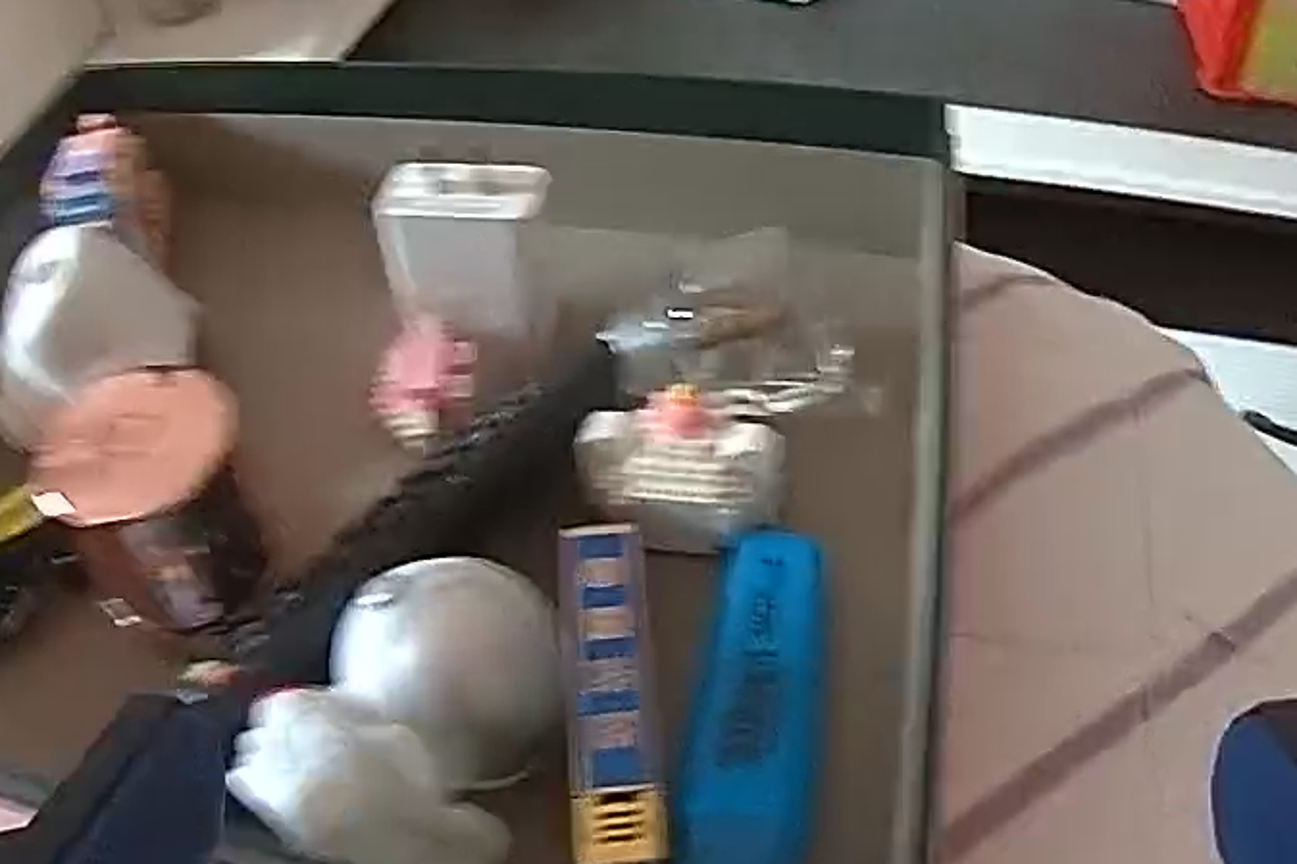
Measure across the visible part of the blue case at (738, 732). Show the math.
True size ≈ 2.7 cm
Edge pixels: (685, 725), (825, 744)
Apparent size = sqrt((825 - 685)^2 + (744 - 725)^2) = 141 px
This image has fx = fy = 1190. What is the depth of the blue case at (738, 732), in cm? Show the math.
Depth = focal length * true size / apparent size = 1190 * 2.7 / 141 = 22.8 cm
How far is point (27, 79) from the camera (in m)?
0.99
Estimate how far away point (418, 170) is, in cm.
30.2
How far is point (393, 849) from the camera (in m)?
0.18
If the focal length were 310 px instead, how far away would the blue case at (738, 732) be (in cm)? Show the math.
Depth = focal length * true size / apparent size = 310 * 2.7 / 141 = 5.9 cm
